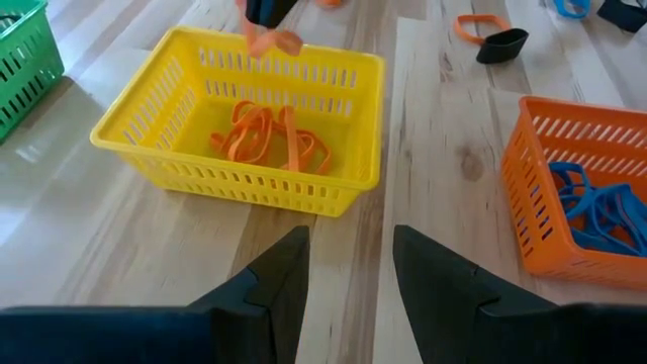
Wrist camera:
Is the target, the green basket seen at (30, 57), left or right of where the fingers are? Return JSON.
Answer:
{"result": "left"}
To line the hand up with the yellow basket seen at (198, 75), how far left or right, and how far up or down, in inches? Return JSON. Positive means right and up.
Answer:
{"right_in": -4.2, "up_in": 1.9}
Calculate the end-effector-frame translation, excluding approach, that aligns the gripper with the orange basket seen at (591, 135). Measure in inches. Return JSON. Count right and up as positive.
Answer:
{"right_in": 6.9, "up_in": 0.4}
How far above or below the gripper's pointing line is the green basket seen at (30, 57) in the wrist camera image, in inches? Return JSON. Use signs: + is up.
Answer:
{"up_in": 2.4}
